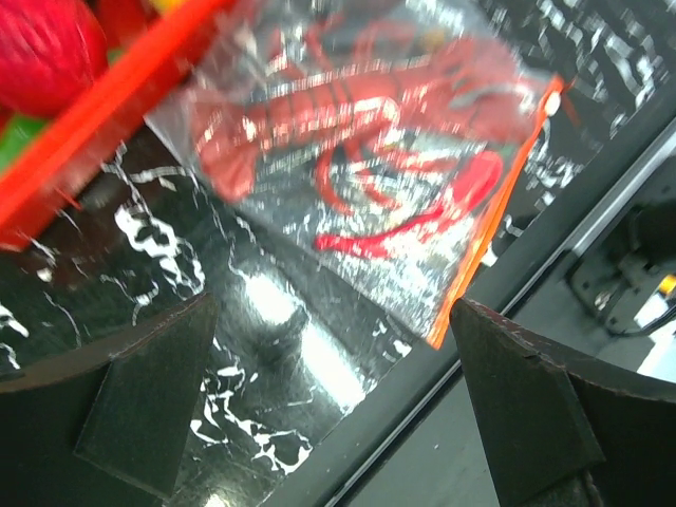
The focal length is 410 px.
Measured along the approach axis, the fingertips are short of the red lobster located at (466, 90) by 24.9 centimetres.
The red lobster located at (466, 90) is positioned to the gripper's right.
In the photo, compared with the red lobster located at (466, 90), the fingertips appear lower.
